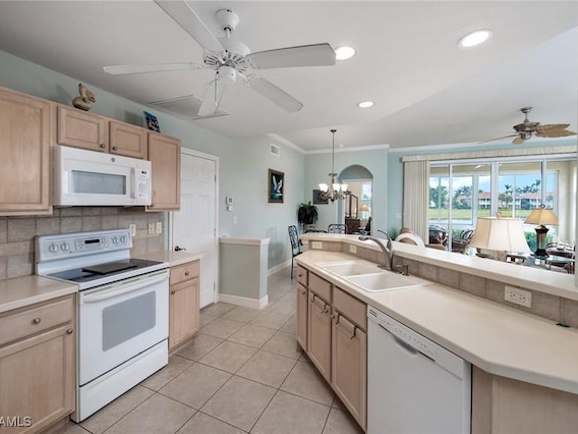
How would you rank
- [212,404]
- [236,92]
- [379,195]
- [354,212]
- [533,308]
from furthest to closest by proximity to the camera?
[354,212], [379,195], [236,92], [212,404], [533,308]

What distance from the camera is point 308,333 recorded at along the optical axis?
2.32 m

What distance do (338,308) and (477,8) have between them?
6.32ft

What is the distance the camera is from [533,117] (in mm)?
4163

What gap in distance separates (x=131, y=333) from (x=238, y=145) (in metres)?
3.11

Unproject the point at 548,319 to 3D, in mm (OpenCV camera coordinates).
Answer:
(1177, 463, 1193)

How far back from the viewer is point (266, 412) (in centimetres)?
184

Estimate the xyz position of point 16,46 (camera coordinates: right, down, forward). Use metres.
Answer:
(-1.88, -1.17, 1.79)

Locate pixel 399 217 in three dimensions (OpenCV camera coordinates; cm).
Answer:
(281, 1, 667)

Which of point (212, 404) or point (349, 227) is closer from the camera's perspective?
point (212, 404)

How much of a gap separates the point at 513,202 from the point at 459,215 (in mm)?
1067

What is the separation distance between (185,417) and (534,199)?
7.44m

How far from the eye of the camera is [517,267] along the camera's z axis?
5.00ft

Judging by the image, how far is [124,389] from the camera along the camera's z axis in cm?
196

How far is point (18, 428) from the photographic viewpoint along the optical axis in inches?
56.7

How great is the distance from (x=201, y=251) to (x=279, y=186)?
256 cm

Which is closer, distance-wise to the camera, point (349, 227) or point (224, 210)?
point (224, 210)

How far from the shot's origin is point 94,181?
6.65ft

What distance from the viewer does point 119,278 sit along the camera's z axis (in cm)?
192

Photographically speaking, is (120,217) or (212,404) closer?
(212,404)

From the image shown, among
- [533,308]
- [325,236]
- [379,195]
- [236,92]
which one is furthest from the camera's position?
[379,195]

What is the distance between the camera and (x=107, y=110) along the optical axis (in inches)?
98.3

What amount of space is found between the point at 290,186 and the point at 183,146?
133 inches
